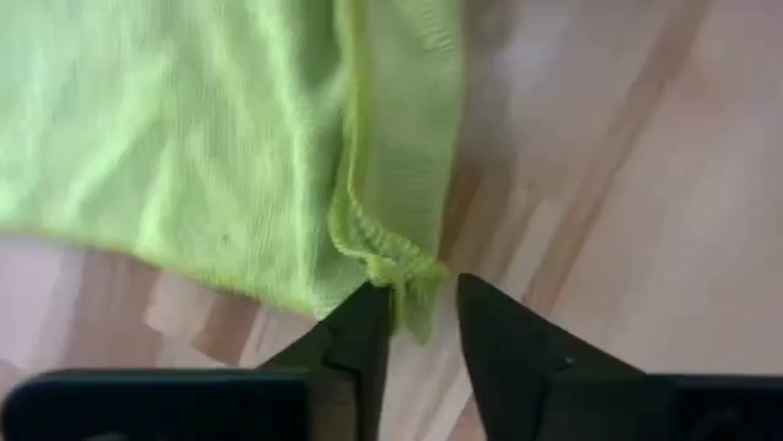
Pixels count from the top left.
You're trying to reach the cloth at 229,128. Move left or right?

Left

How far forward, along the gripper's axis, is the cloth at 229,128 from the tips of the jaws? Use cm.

5.0 cm

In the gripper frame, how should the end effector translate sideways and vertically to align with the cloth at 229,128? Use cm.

7.1 cm to the left, 3.9 cm up

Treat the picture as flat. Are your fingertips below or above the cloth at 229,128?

Below

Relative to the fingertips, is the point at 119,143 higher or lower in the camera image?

Higher

